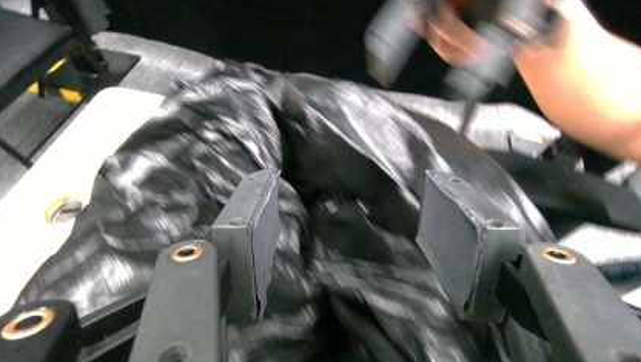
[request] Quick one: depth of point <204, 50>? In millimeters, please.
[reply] 1504 mm.
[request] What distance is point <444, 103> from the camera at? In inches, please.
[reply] 58.2 in.
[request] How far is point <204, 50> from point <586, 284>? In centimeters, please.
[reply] 167.0 cm.
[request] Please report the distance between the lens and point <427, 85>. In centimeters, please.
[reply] 139.2 cm.
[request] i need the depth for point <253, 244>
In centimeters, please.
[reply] 7.6 cm.
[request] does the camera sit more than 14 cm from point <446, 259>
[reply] No.
